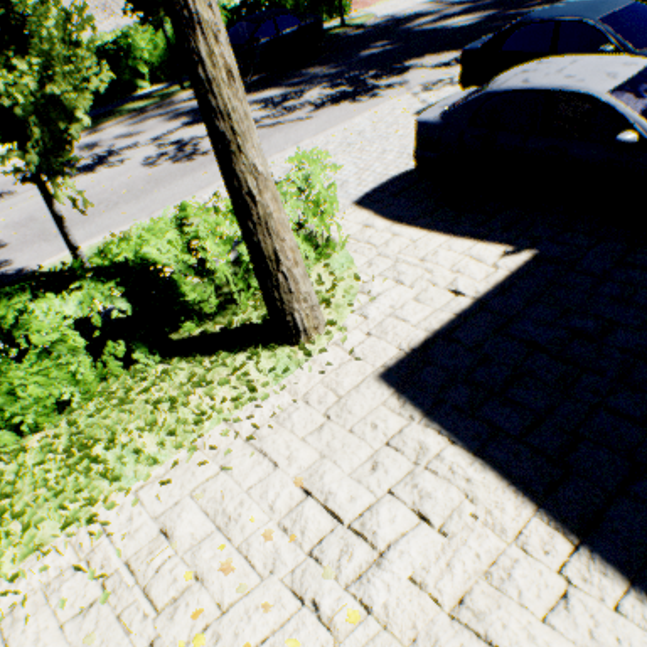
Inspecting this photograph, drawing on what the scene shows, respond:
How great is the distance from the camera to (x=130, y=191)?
1218 centimetres

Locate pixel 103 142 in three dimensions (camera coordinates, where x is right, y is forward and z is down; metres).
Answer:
(-6.66, 16.52, -5.39)

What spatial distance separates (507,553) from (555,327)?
109 inches

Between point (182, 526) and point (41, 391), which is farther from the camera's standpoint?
point (41, 391)

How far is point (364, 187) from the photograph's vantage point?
385 inches

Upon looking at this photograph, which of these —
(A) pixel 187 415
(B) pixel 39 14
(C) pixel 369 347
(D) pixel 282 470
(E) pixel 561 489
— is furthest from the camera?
(B) pixel 39 14

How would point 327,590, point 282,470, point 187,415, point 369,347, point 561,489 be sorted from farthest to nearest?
point 369,347, point 187,415, point 282,470, point 561,489, point 327,590

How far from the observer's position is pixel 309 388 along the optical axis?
5.69 meters

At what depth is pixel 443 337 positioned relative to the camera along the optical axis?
5976mm

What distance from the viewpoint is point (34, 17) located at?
7.47 metres

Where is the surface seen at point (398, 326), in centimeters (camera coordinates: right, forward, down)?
(86, 630, 5)

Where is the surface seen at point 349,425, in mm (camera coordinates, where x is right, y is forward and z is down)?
(245, 5143, 999)

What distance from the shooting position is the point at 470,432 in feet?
15.8

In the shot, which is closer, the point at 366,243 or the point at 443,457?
the point at 443,457

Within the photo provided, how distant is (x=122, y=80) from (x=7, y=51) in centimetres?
1496

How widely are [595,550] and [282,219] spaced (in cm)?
406

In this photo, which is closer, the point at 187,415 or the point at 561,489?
the point at 561,489

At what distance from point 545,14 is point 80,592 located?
456 inches

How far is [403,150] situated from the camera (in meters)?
10.8

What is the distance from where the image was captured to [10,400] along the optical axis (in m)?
5.60

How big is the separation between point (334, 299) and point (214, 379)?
6.31 ft

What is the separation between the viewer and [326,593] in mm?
3796

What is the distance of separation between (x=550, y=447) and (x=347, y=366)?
2189 mm
